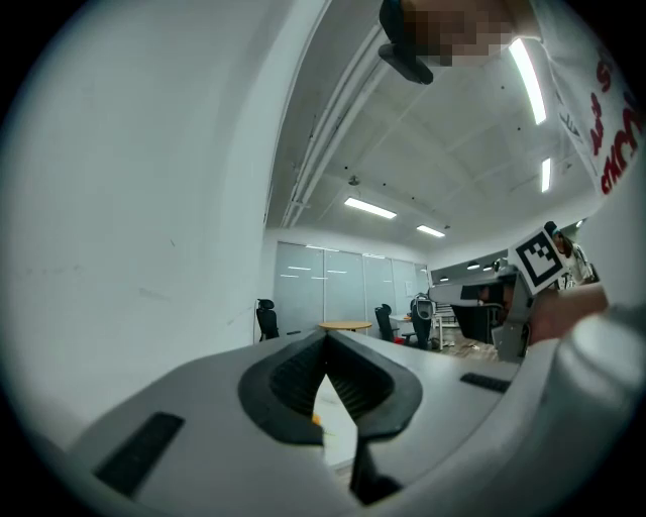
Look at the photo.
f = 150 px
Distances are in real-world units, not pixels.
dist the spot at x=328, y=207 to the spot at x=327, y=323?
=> 2.21 meters
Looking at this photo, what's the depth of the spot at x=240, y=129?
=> 0.22 meters
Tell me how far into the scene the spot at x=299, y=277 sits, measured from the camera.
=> 2.94 meters
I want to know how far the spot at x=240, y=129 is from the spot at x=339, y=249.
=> 3.29 meters
